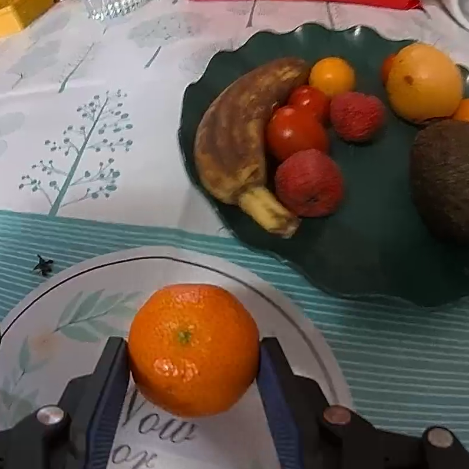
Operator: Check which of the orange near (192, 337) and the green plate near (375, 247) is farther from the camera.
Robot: The green plate is more distant.
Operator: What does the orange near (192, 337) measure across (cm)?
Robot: Best guess: 4.1 cm.
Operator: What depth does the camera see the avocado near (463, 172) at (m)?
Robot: About 0.123 m.
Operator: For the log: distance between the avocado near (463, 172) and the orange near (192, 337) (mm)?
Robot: 135 mm
